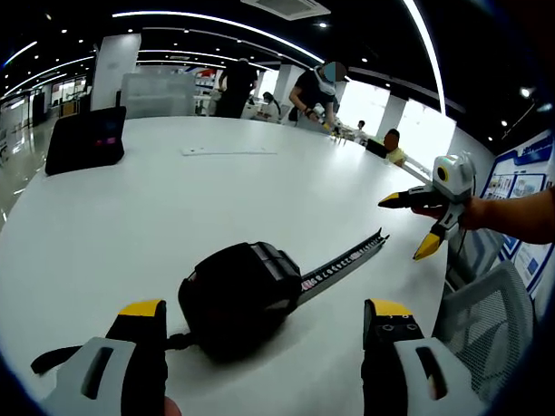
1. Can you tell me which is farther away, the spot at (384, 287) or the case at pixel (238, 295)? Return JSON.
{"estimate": "spot at (384, 287)"}
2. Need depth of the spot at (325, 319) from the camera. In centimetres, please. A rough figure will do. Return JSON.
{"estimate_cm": 17}
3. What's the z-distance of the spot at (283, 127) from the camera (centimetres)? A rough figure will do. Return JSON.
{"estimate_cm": 122}
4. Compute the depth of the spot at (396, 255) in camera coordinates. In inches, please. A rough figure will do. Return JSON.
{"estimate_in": 12}
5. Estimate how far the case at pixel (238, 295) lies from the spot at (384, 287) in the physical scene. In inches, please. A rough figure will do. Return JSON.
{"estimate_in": 9}
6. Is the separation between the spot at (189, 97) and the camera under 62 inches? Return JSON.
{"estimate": true}
